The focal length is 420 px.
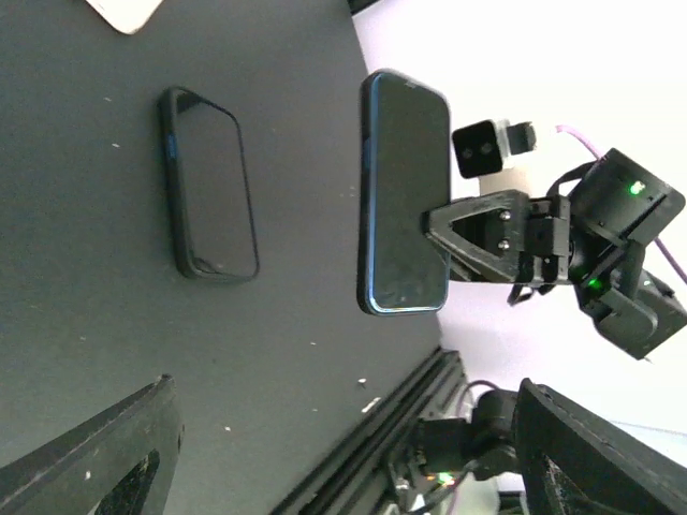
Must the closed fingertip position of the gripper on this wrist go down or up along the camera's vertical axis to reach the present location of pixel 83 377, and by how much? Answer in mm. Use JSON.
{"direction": "down", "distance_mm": 27}

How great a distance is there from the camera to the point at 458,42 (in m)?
0.776

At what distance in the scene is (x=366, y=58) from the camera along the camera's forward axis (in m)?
0.826

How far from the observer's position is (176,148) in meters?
0.298

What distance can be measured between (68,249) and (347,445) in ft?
0.991

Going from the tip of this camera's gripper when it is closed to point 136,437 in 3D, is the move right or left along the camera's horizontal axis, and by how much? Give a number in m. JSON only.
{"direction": "left", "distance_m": 0.038}

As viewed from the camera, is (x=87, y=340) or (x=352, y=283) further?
(x=352, y=283)

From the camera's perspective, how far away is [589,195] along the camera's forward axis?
1.108 ft

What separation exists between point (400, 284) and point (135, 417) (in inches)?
7.80

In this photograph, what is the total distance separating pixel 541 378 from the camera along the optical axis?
75.7 cm

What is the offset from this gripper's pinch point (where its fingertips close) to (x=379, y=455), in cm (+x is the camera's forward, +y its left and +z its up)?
(35.5, -3.7, -17.6)

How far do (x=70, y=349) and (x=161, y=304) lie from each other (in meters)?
0.062

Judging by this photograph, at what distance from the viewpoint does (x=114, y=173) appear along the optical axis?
0.858ft

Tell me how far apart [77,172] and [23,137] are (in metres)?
0.030

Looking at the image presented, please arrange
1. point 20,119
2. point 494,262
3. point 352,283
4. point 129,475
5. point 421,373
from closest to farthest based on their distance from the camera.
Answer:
1. point 129,475
2. point 20,119
3. point 494,262
4. point 352,283
5. point 421,373

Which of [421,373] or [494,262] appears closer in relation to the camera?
[494,262]

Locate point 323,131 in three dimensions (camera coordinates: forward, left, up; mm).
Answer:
(545, 27, 167)

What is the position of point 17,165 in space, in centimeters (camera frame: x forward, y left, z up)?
(21.4, 16.8, 4.9)

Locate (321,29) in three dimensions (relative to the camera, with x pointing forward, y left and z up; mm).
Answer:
(631, 35, 348)

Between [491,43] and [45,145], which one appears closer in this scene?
[45,145]

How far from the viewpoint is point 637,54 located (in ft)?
2.153

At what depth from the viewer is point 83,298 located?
22.5 cm

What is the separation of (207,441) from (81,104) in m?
0.224

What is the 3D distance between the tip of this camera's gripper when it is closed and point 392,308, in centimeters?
16.3

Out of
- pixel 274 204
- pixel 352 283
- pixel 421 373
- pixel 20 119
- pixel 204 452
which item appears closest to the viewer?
pixel 20 119

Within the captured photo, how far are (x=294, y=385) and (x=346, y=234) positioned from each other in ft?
0.721

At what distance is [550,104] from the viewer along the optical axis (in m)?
0.716
